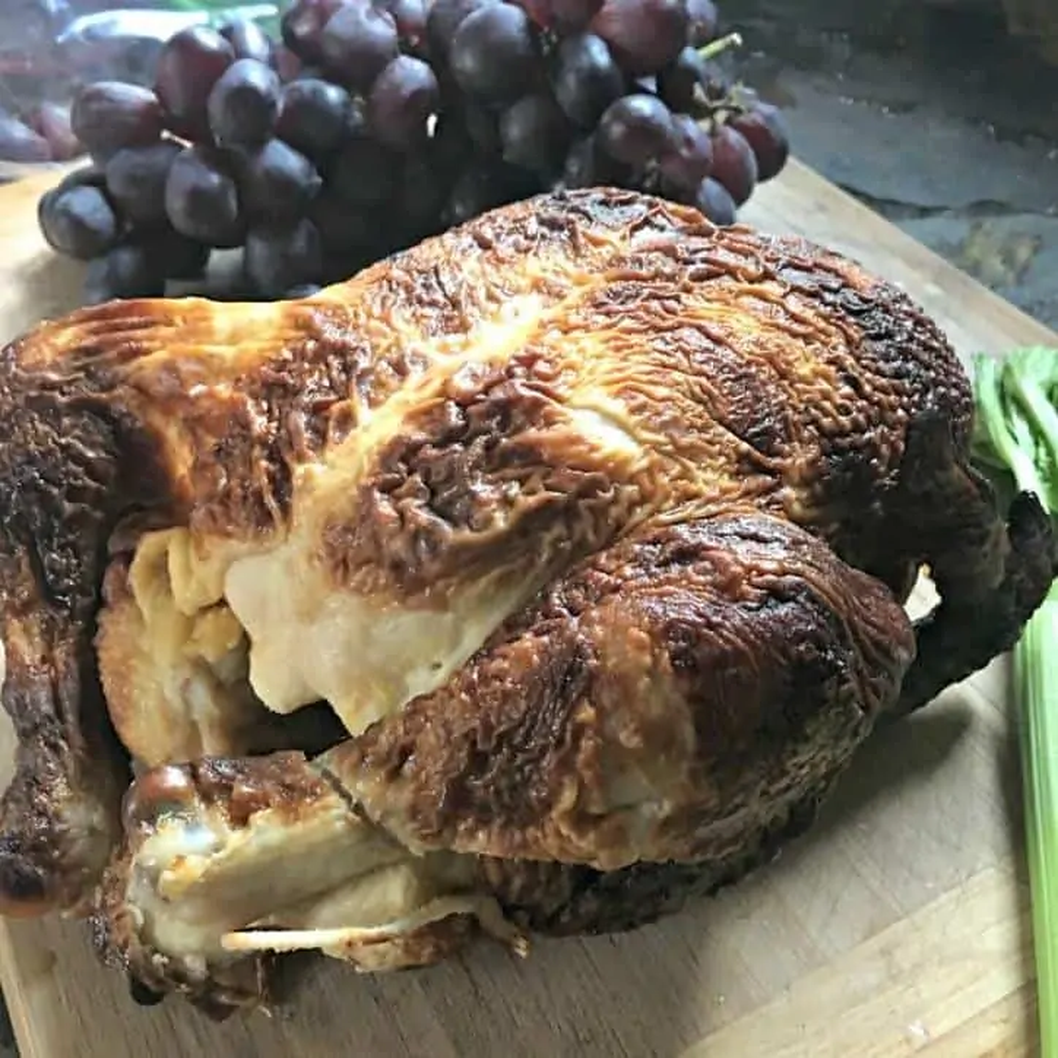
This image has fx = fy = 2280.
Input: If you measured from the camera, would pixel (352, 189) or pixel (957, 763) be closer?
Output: pixel (957, 763)
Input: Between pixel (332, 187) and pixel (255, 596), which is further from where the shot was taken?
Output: pixel (332, 187)
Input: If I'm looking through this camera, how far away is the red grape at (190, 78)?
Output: around 22.1 inches
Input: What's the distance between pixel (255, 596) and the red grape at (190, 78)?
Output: around 7.8 inches
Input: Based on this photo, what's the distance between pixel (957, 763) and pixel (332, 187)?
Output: around 8.7 inches
